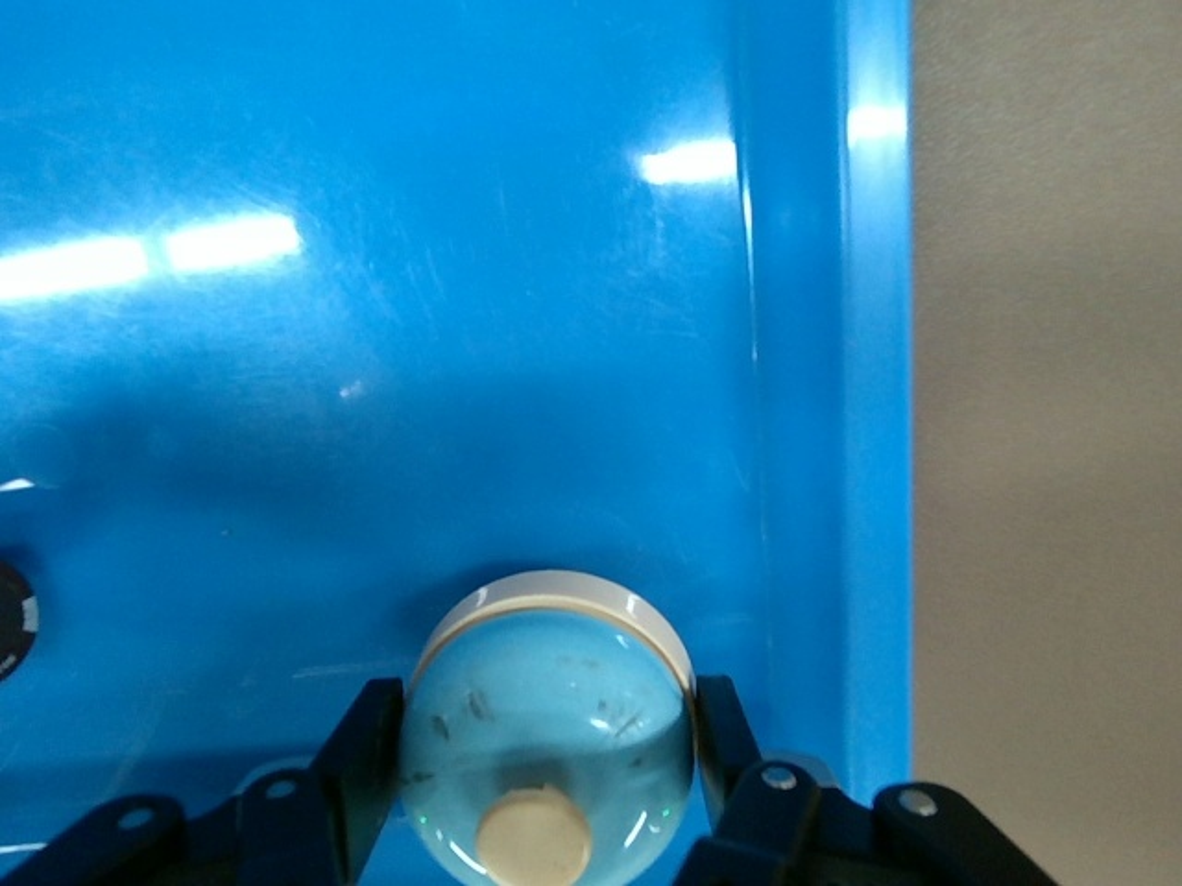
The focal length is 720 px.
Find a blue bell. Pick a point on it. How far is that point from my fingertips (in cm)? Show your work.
Where the fingertips would meet: at (548, 705), depth ≈ 16.4 cm
Blue bell: at (549, 720), depth ≈ 12.3 cm
Ahead = object depth − fingertip depth = 12.3 − 16.4 = -4.1 cm
Right of the fingertips ≈ 0.3 cm
Down from the fingertips ≈ -1.2 cm
Distance = √(ahead² + right² + down²) = √((-4.1)² + 0.3² + (-1.2)²) = 4.3 cm
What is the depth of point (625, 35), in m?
0.150
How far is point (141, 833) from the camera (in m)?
0.100
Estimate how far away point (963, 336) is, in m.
0.166
